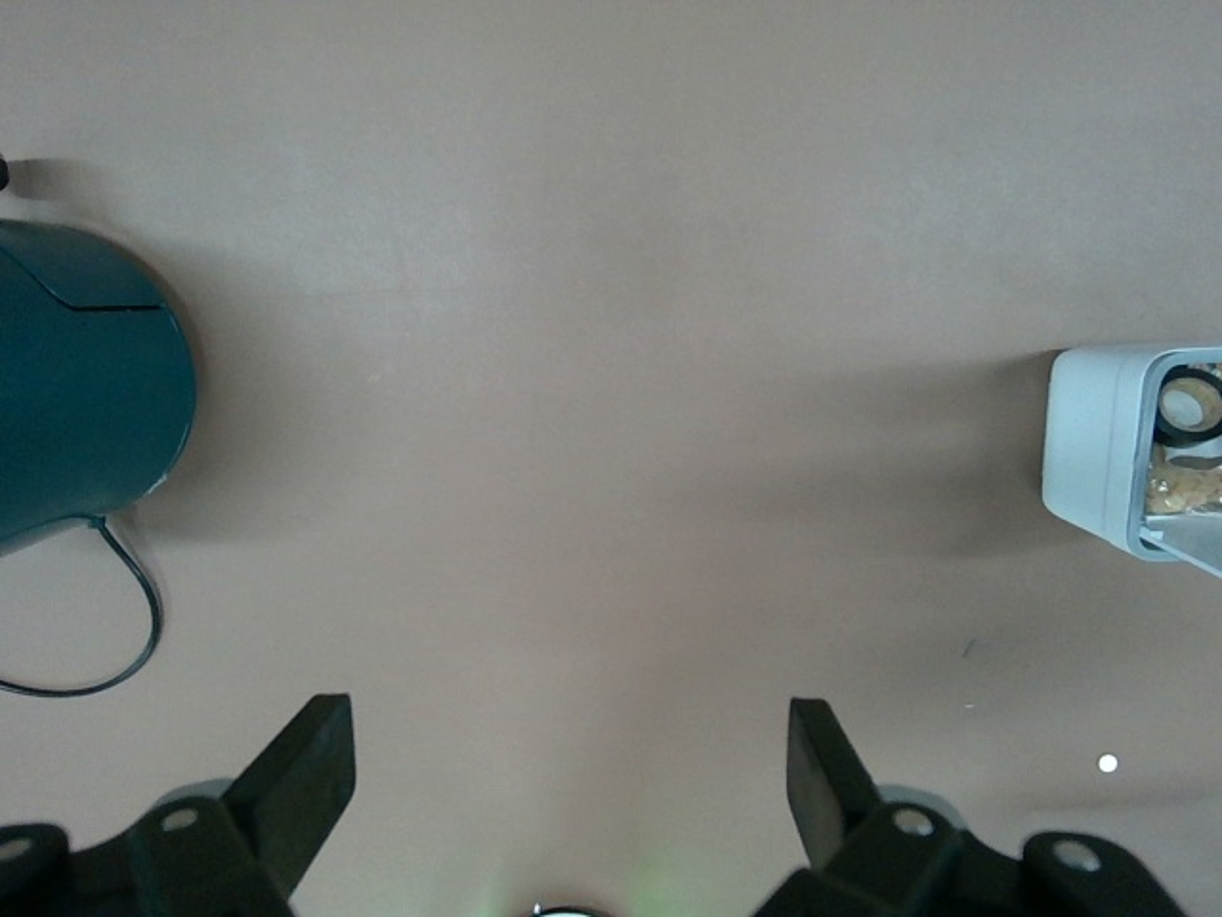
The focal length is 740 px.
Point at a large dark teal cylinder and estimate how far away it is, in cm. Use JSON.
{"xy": [96, 358], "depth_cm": 47.2}
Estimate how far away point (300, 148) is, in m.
0.56
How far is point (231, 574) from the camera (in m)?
0.63
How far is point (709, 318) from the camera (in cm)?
59.6
